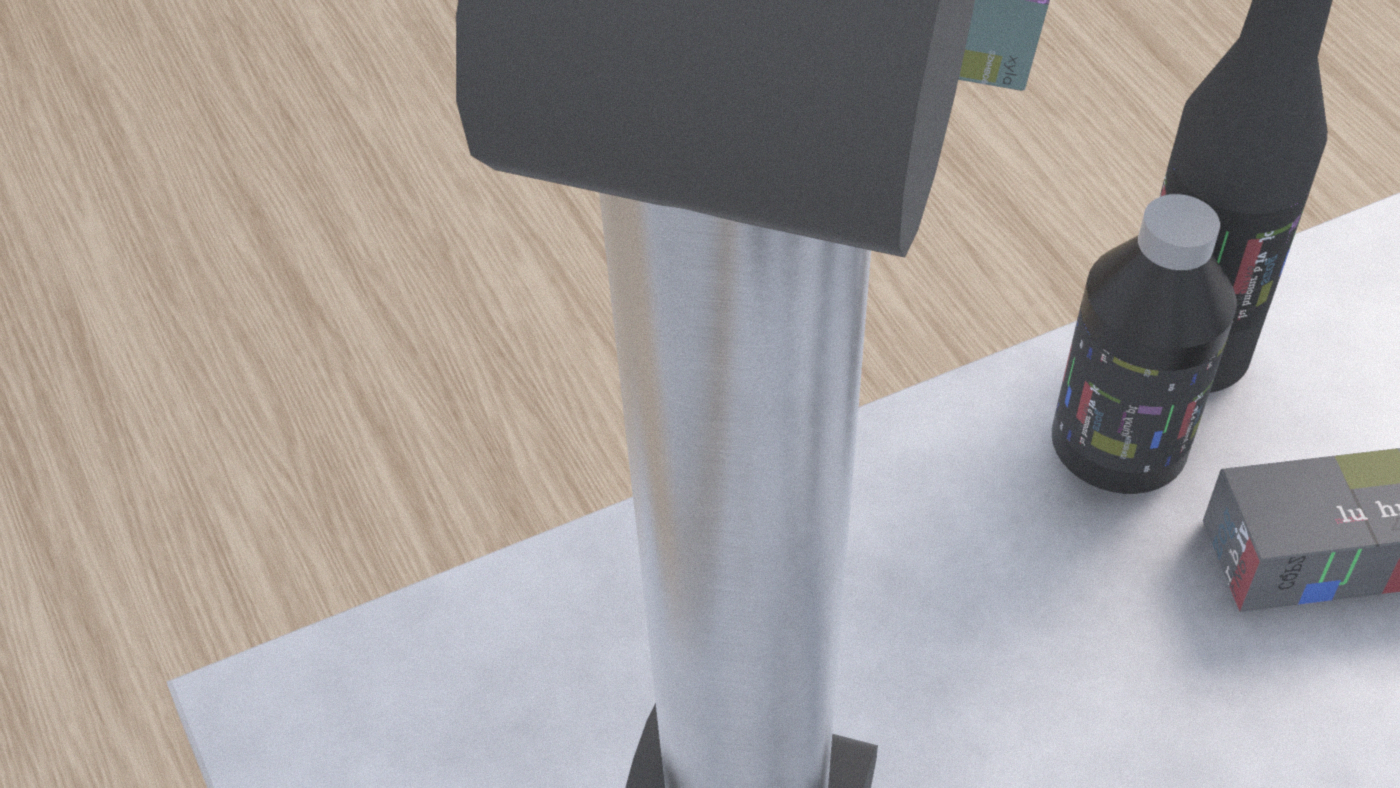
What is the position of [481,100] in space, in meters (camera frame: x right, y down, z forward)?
(-0.034, -0.046, 0.302)

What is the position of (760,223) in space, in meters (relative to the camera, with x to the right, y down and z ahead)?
(0.010, -0.028, 0.318)

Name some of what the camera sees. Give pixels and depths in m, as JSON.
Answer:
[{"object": "bottle", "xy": [1145, 351], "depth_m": 0.789}]

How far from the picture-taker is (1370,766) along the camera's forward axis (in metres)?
0.770

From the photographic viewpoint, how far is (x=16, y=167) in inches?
85.24

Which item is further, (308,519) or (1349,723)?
(308,519)

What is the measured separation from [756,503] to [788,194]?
117 mm

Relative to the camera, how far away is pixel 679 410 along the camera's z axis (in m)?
0.379

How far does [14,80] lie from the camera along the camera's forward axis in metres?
2.261

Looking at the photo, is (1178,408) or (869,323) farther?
(869,323)

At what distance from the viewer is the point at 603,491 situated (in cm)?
188.0

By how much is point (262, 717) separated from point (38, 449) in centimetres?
122.4

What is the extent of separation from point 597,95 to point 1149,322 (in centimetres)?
52.6

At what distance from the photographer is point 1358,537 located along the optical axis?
79.7 cm

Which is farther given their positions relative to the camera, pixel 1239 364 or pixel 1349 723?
pixel 1239 364

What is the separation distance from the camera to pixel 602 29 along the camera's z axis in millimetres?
290

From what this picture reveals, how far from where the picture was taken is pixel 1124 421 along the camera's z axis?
2.700 ft

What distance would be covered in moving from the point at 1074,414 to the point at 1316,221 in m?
1.410
